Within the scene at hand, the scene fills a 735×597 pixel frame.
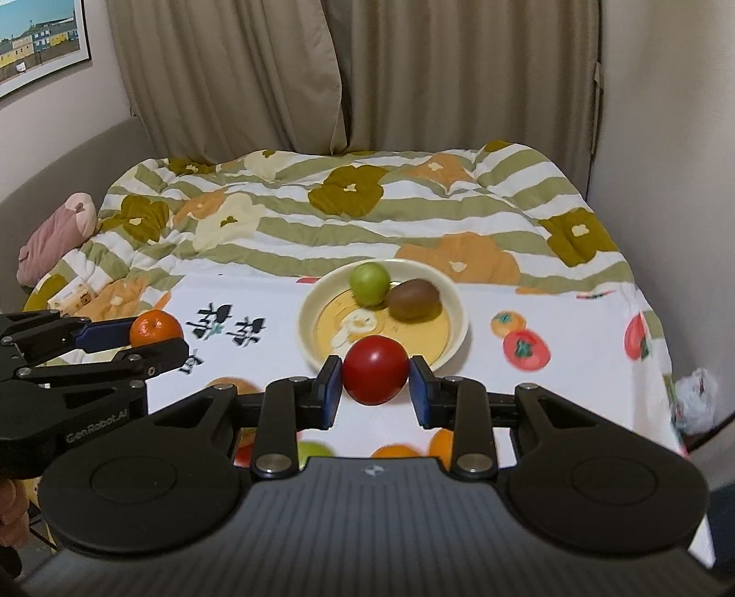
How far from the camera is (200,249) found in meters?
0.944

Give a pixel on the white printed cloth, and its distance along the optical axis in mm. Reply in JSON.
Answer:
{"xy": [574, 368], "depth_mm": 337}

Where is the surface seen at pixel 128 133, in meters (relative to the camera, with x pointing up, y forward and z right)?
(0.727, 1.241, -1.190)

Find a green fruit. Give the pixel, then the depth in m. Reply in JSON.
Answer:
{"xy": [370, 284], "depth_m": 0.417}

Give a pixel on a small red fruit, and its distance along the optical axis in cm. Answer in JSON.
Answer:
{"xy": [375, 368], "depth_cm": 13.1}

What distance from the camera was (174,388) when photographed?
36.3 centimetres

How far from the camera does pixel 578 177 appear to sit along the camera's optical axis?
4.037 ft

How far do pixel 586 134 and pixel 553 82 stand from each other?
251 millimetres

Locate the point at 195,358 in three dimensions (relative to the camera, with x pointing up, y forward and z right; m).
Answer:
(-0.100, 0.399, -0.232)

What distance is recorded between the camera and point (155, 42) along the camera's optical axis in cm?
106.5

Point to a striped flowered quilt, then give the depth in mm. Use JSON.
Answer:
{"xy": [322, 207], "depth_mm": 1024}

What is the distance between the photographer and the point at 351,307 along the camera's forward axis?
1.439ft

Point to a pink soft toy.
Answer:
(55, 234)

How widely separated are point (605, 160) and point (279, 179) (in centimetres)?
128.3

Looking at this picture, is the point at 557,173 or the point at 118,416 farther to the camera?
the point at 557,173

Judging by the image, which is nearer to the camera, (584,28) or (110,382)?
(110,382)

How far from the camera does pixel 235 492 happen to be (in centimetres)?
4.6

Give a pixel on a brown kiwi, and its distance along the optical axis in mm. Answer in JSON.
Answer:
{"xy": [414, 299], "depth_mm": 400}

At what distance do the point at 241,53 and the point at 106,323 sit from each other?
1.396 metres

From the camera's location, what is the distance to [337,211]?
3.289ft

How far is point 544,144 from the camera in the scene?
4.048 feet

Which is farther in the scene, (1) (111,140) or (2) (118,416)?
(1) (111,140)

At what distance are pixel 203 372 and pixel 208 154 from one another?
1.472m
